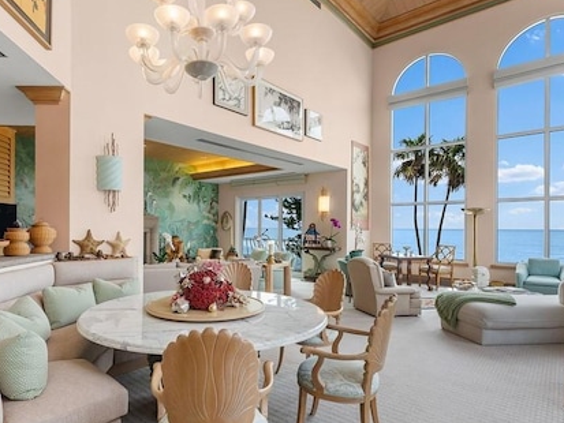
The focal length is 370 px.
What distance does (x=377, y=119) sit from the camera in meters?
9.48

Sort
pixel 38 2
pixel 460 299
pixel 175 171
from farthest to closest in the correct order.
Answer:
pixel 175 171 > pixel 460 299 > pixel 38 2

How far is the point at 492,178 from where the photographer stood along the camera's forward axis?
317 inches

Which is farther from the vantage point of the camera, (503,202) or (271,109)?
(503,202)

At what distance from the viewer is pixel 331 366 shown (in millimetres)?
2267

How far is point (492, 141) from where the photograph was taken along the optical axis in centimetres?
807

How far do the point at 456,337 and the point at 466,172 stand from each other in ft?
15.6

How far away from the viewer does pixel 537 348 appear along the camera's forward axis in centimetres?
427

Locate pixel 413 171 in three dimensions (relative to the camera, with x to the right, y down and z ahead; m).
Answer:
(3.01, -0.92, 9.14)

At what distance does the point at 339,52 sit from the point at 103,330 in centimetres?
778

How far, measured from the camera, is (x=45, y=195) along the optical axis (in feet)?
11.7

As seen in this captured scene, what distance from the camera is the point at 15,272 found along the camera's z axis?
2483 millimetres

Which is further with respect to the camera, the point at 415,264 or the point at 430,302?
the point at 415,264

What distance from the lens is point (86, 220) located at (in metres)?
3.72

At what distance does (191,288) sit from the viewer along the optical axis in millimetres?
2282

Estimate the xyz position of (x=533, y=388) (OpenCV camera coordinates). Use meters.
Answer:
(2.00, 1.44, 3.17)

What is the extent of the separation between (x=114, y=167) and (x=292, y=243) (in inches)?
264

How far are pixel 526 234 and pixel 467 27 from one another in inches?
174

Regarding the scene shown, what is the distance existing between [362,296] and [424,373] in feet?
7.15

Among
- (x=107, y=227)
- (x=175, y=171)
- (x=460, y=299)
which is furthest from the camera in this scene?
(x=175, y=171)

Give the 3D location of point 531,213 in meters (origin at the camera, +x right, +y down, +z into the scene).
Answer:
(4.80, 0.07, 7.79)

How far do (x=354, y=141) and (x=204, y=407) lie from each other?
8063mm

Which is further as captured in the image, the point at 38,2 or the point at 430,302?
the point at 430,302
